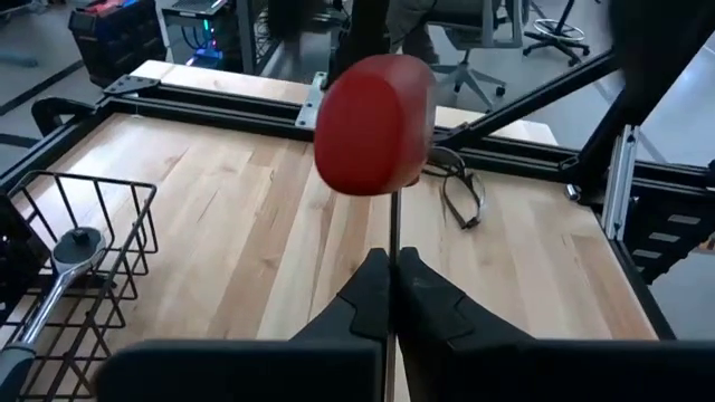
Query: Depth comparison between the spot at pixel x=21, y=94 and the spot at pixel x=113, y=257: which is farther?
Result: the spot at pixel x=21, y=94
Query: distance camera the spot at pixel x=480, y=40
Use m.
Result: about 2.13 m
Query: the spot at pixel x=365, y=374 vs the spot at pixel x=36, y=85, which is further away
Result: the spot at pixel x=36, y=85
